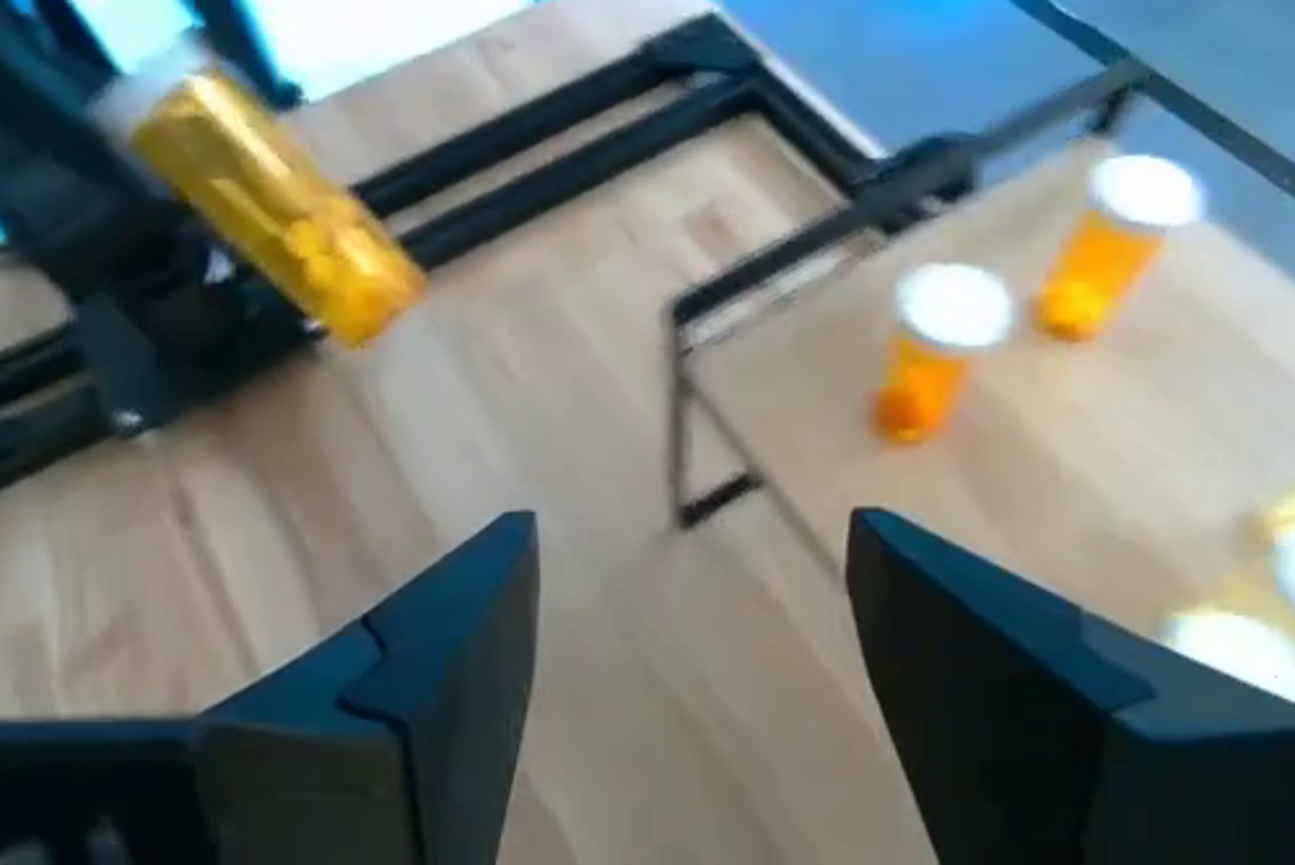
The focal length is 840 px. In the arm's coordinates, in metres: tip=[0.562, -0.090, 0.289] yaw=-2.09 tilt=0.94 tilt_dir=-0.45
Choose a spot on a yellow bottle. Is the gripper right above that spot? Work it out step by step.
Yellow bottle: pixel (185, 115)
Going straight down, the gripper lands at: (717, 814)
Gap right in the image ~ -0.098 m
Gap up in the image ~ 0.094 m
Image right, in the arm's axes = (cos(yaw), sin(yaw)) = (cos(-2.09), sin(-2.09)) = (-0.496, -0.868)
Image up, in the arm's axes = (-sin(yaw), cos(yaw)) = (0.868, -0.496)
Move = gap right * image right + gap up * image up = -0.098 * (-0.496, -0.868) + 0.094 * (0.868, -0.496) = (0.130, 0.038) m
New position = tip + move = (0.562, -0.090) + (0.130, 0.038) = (0.692, -0.052) m
Distance to move = sqrt(0.130**2 + 0.038**2) = 0.135 m
Lined up (within 0.02 m)? 0.135 >= 0.02, so no
